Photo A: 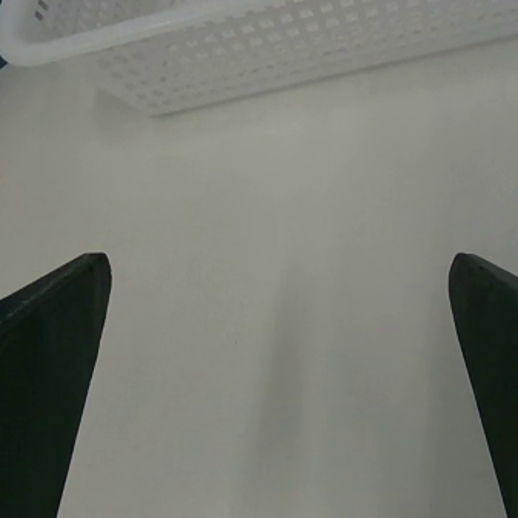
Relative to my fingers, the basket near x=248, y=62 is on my left.
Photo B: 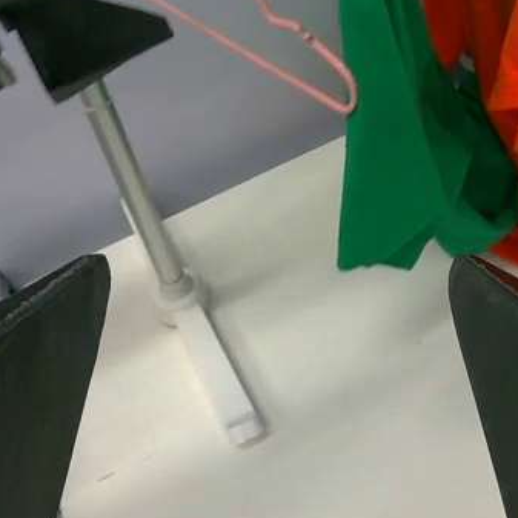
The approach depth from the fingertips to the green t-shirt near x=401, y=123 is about 17.9 cm.
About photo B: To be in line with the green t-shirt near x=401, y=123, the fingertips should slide 7.2 cm right.
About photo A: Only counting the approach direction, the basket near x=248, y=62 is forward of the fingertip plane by 19.0 cm.
